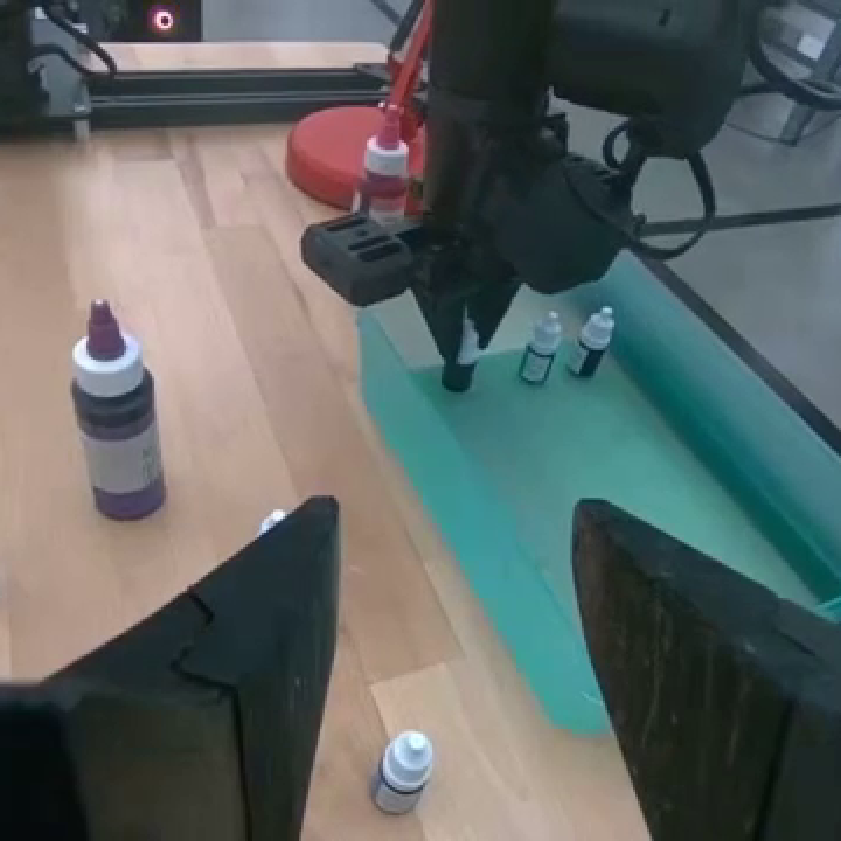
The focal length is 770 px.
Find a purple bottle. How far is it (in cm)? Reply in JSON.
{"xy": [113, 381], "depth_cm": 31.4}
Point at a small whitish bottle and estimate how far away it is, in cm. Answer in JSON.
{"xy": [538, 358], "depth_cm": 46.9}
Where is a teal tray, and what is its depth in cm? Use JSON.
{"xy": [669, 435], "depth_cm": 46.4}
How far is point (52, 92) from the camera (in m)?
0.624
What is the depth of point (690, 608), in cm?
7.2
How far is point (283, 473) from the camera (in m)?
0.407
